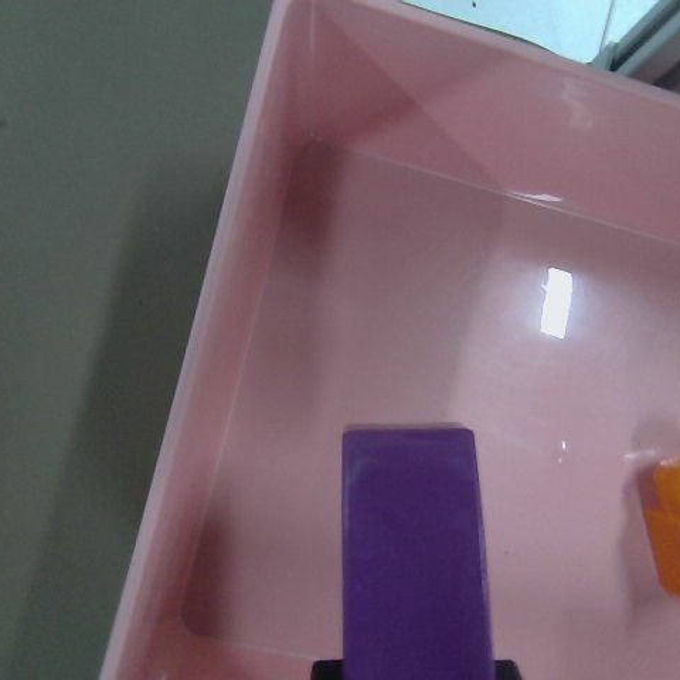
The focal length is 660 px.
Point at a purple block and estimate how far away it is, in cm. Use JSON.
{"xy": [417, 624], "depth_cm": 14.3}
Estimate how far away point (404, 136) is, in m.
0.280
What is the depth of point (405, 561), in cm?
14.6
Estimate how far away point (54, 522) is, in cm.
27.7
